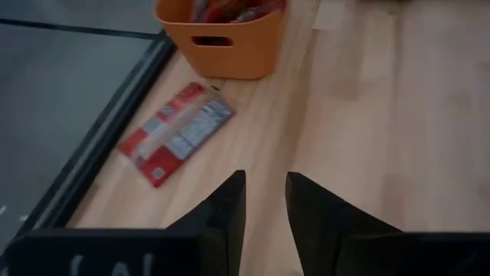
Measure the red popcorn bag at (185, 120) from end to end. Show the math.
True size ≈ 15.9 cm
Edge pixels: (137, 167), (214, 93)
Size in the image = √((214 - 137)² + (167 - 93)²) = 107 px
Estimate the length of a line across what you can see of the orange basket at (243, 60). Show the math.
True size ≈ 15.7 cm
Edge pixels: (173, 39), (281, 39)
Size in the image = 281 - 173 = 108 px
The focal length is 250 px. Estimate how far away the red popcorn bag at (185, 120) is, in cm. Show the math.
Distance from the camera = focal length × true size / size in the image = 250 × 15.9 / 107 = 37.1 cm
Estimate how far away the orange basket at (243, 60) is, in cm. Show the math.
Distance from the camera = focal length × true size / size in the image = 250 × 15.7 / 108 = 36.3 cm
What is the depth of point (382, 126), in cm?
33.5
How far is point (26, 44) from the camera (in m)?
2.19
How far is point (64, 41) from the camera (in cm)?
210.8
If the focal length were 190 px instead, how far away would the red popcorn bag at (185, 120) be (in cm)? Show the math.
Distance from the camera = focal length × true size / size in the image = 190 × 15.9 / 107 = 28.2 cm
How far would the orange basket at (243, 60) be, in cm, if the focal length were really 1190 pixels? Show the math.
Distance from the camera = focal length × true size / size in the image = 1190 × 15.7 / 108 = 173.0 cm
